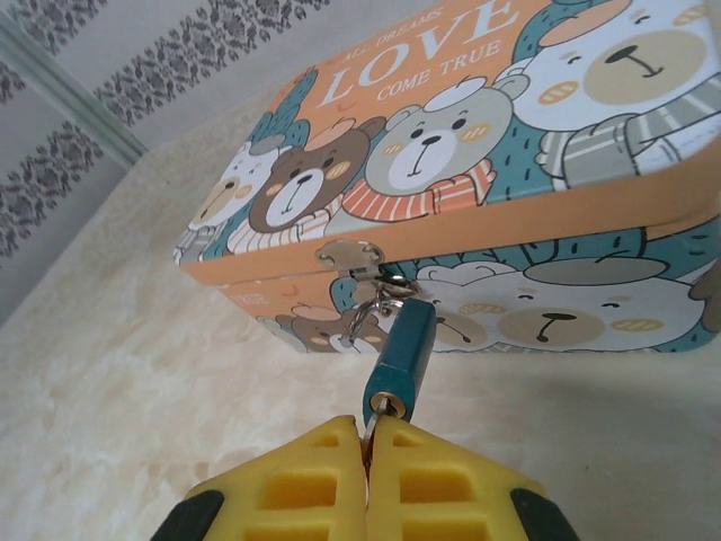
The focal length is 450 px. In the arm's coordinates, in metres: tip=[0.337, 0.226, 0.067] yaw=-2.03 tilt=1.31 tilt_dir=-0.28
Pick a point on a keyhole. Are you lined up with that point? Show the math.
Keyhole: at (389, 401)
Spot straight below the gripper: (469, 518)
Offset right in the image ≈ 0.006 m, ignoring height (the point only appears left of the landing spot because of the viewpoint)
Offset up in the image ≈ 0.008 m
Image right, in the arm's axes = (cos(yaw), sin(yaw)) = (cos(-2.03), sin(-2.03)) = (-0.443, -0.896)
Image up, in the arm's axes = (-sin(yaw), cos(yaw)) = (0.896, -0.443)
Move = offset right × image right + offset up × image up = 0.006 × (-0.443, -0.896) + 0.008 × (0.896, -0.443) = (0.005, -0.009) m
Target = tip + move = (0.337, 0.226) + (0.005, -0.009) = (0.342, 0.217) m
Distance to move = √(0.005² + (-0.009)²) = 0.010 m
Lined up (within 0.02 m)? 0.010 < 0.02, so yes
